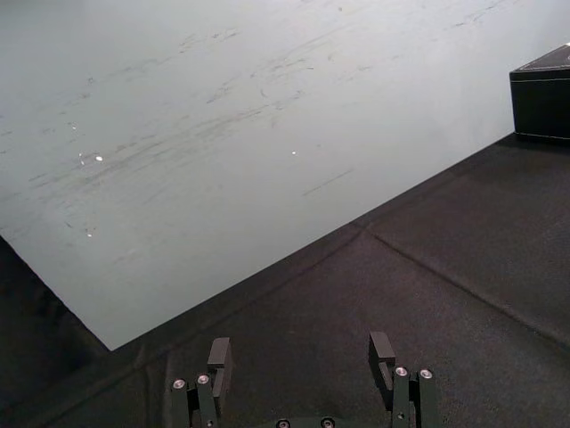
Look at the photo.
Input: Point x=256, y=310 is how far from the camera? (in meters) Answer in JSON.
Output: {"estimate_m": 0.492}
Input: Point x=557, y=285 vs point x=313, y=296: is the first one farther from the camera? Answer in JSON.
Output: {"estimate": false}
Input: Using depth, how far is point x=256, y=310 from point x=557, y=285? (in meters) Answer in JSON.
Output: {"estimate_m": 0.344}
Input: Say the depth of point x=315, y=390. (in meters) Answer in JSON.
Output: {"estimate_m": 0.332}
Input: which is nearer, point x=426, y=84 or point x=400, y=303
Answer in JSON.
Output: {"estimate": "point x=400, y=303"}
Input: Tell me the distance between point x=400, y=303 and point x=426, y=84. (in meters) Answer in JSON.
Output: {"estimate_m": 0.488}
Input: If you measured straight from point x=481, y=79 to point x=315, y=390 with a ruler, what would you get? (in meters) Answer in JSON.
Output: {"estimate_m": 0.699}
